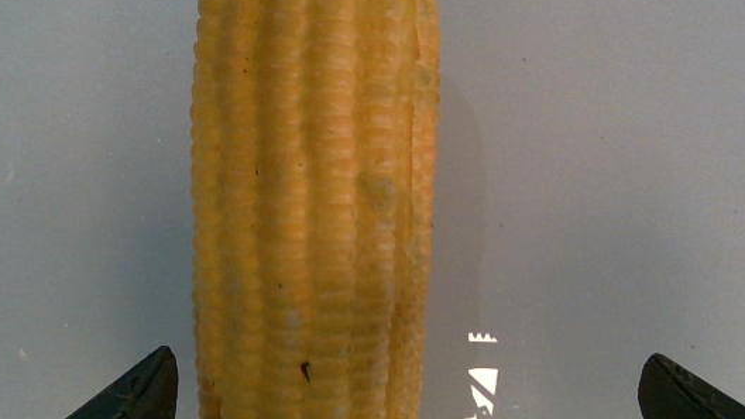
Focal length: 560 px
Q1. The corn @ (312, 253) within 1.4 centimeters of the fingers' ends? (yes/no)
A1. No.

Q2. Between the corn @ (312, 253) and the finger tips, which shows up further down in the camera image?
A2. The finger tips.

